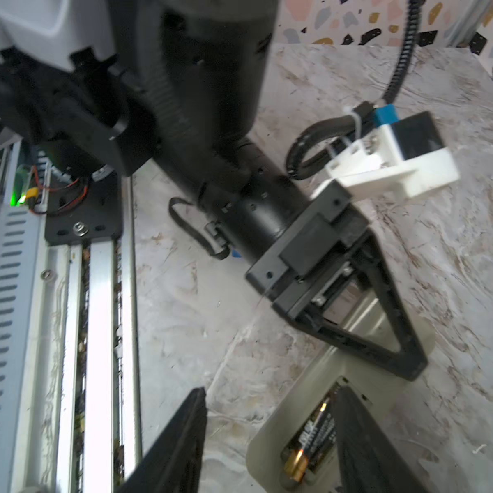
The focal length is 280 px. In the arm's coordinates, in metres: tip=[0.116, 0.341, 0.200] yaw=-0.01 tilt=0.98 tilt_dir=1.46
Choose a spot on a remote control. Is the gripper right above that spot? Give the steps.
Remote control: pixel (269, 440)
Spot straight below the gripper: (238, 406)
Offset right in the image: about 0.013 m
Offset up in the image: about -0.017 m
Image right, in the arm's axes = (cos(yaw), sin(yaw)) = (cos(-0.01), sin(-0.01)) = (1.000, -0.010)
Image up, in the arm's axes = (-sin(yaw), cos(yaw)) = (0.010, 1.000)
Move = offset right * image right + offset up * image up = 0.013 * (1.000, -0.010) + (-0.017) * (0.010, 1.000) = (0.013, -0.017) m
New position = tip + move = (0.116, 0.341) + (0.013, -0.017) = (0.129, 0.324) m
Distance to move = sqrt(0.013^2 + (-0.017)^2) = 0.021 m
Lined up (within 0.02 m)? 0.021 >= 0.02, so no
